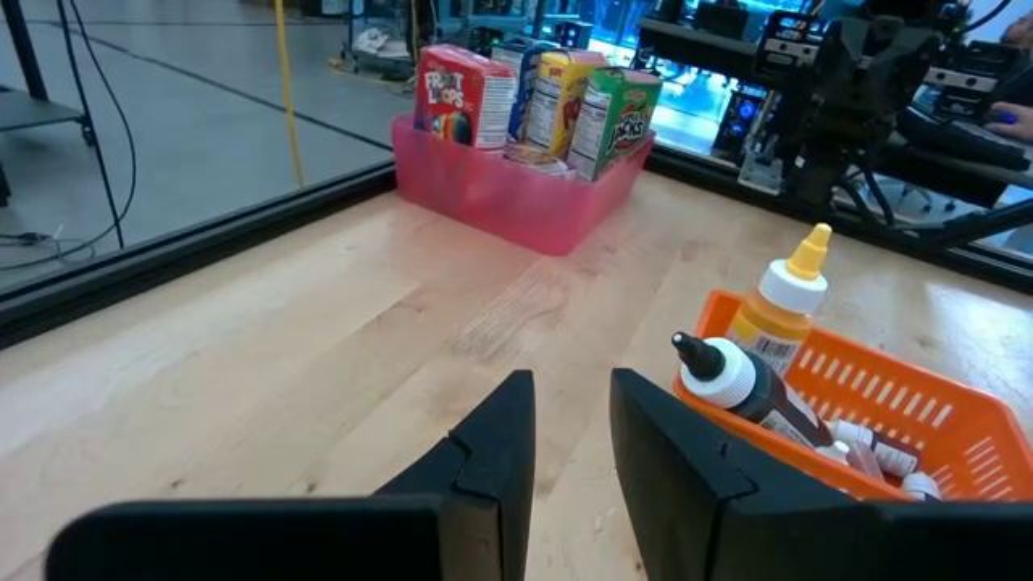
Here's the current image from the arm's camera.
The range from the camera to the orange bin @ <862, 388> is 0.286 metres.
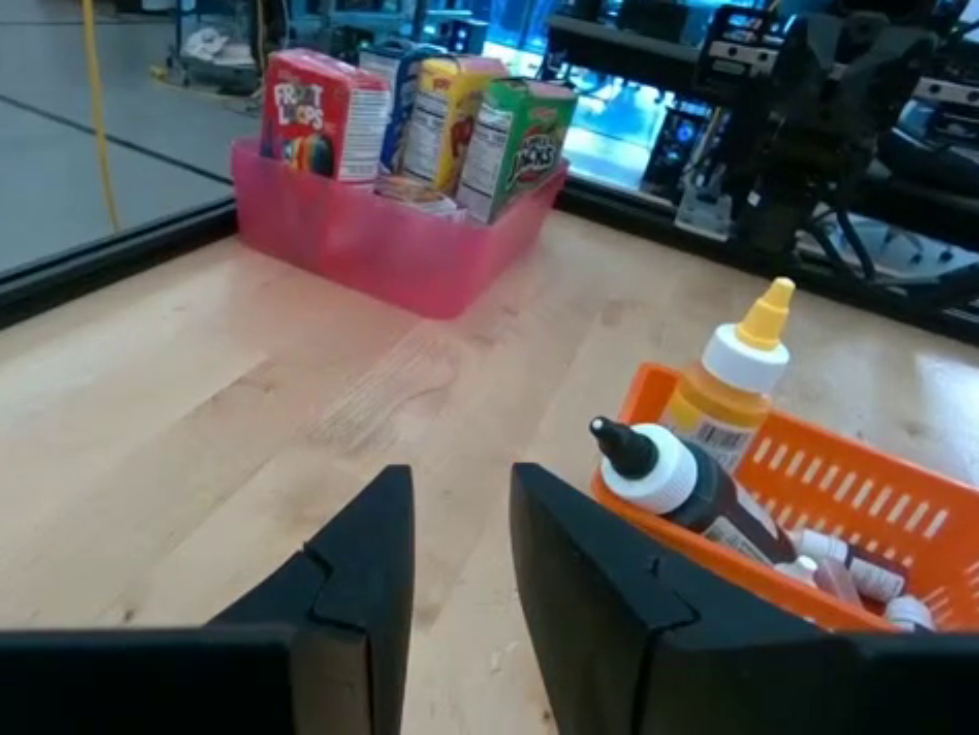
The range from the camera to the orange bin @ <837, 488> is 0.286 metres.
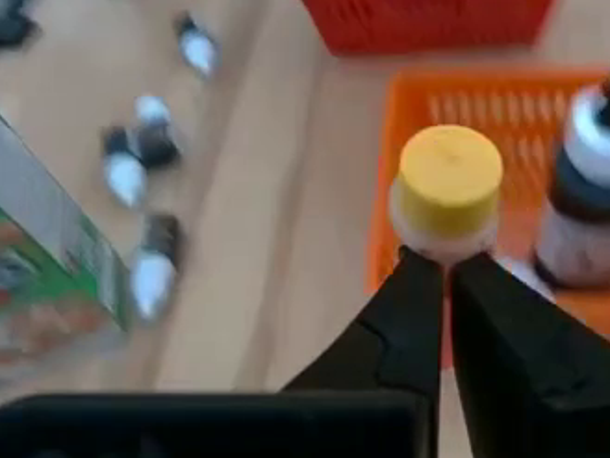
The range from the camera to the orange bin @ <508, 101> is 0.268 metres.
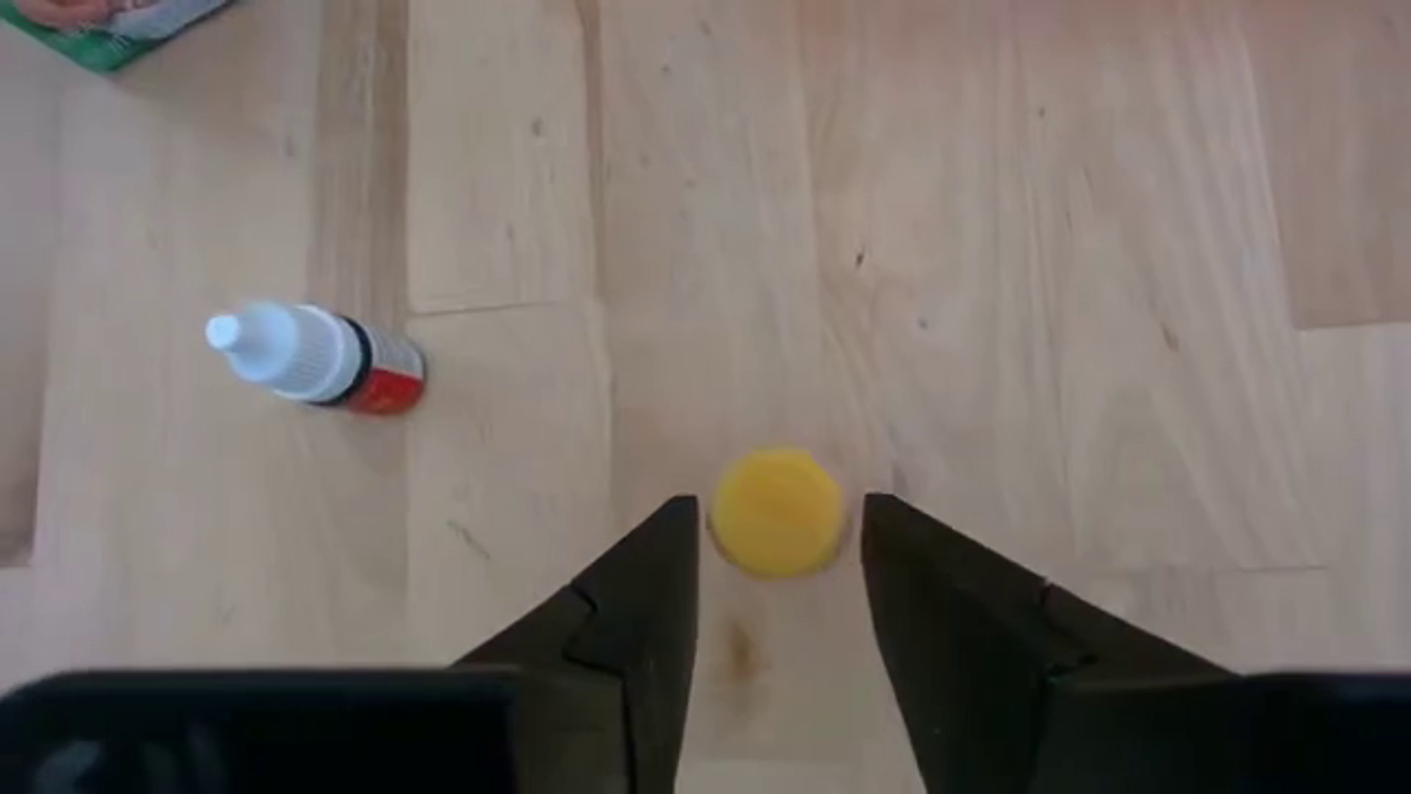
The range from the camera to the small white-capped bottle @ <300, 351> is 0.128 metres.
